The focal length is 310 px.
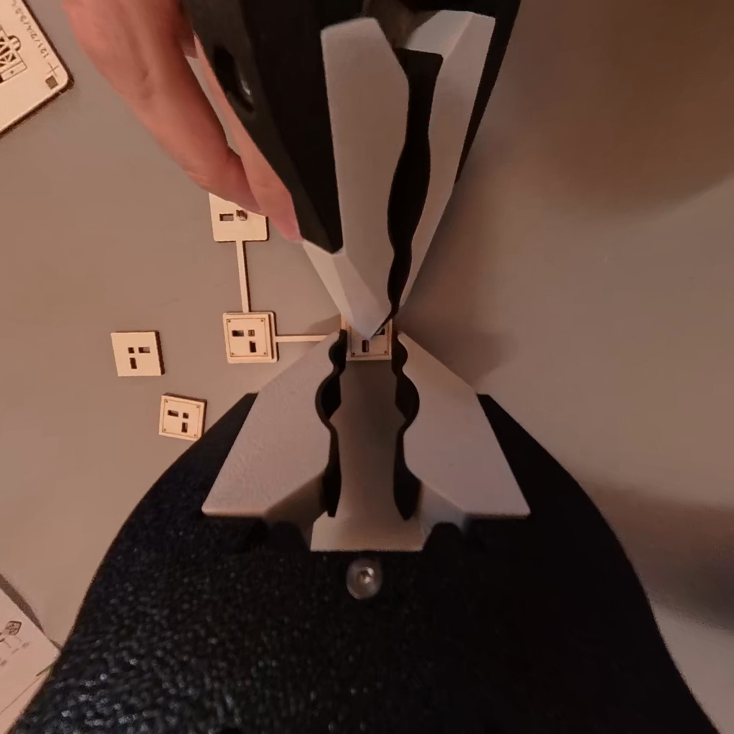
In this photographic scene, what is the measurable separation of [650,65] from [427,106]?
137mm

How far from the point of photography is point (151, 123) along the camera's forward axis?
0.252 ft

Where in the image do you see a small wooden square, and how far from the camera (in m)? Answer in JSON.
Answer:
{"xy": [367, 350], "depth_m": 0.156}

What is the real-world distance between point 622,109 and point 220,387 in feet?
0.752

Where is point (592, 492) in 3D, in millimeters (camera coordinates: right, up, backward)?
(125, -69, -170)

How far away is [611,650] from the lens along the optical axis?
4.5 centimetres

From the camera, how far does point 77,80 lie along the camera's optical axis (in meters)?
0.137

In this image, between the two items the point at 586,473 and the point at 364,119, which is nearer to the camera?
the point at 364,119

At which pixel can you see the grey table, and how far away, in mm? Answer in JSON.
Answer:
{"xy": [576, 238], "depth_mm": 147}

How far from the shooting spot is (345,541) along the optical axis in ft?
0.586

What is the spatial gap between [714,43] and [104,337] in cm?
31.0

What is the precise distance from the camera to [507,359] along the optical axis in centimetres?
15.8

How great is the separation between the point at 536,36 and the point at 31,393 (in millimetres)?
297

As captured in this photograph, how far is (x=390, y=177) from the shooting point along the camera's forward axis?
0.261 ft

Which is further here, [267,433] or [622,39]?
[622,39]

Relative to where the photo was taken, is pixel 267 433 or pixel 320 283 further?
pixel 320 283

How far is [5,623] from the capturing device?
7.13 inches

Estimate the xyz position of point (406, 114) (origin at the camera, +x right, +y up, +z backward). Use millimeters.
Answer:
(9, 59, -72)

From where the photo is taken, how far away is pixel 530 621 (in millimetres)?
45
